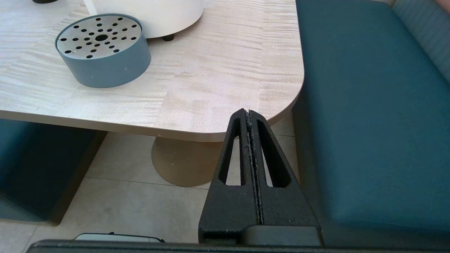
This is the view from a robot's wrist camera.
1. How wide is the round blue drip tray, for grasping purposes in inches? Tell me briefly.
Looks like 4.4 in.
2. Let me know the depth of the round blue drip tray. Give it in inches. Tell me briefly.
12.1 in from the camera.
